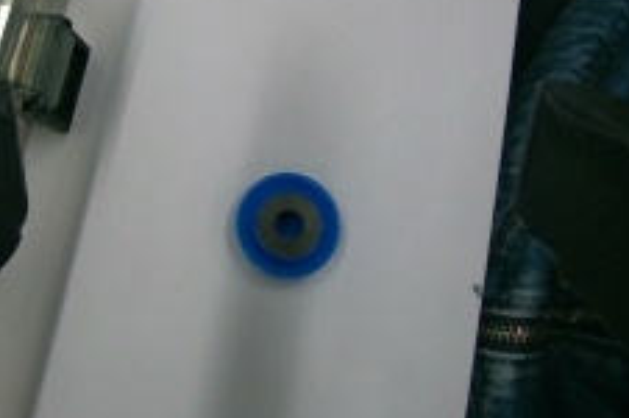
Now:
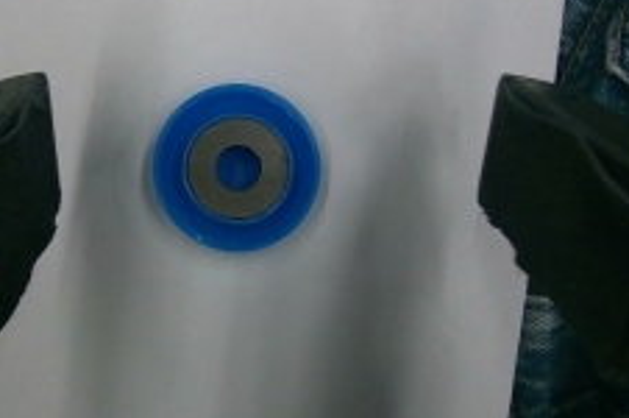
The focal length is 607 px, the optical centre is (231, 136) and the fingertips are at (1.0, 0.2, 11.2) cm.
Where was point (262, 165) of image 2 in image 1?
[304, 223]
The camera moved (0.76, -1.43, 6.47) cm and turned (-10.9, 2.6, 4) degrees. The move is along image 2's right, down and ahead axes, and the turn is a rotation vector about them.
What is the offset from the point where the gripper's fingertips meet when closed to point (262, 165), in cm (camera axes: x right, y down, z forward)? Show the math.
Same point in image 1: (304, 223)
Lens distortion: small
Corrected for the turn = (304, 223) rotated by (10.9, -2.6, -4) degrees = (277, 103)
Disparity in y = 103 - 165 = -62 px
Pixels from centre = 103 - 136 = -33 px
Depth = (focal length * move down - pixels from centre * move ahead) / disparity = (607 * (-1.43) - (-33) * 6.47) / (-62) = (-868.01 - (-213.51)) / (-62) = -654.5 / (-62) = 10.6 cm
Right of the camera = (x - centre x) * depth / focal length = (262 - 231) * 10.6 / 607 = 0.5 cm
Down from the camera = (y - centre y) * depth / focal length = (165 - 136) * 10.6 / 607 = 0.5 cm
Offset = (right, down, depth) - fingertips = (0.5, 0.5, 10.6) - (1.0, 0.2, 11.2) = (-0.5, 0.3, -0.6) cm
Between the fingers? yes
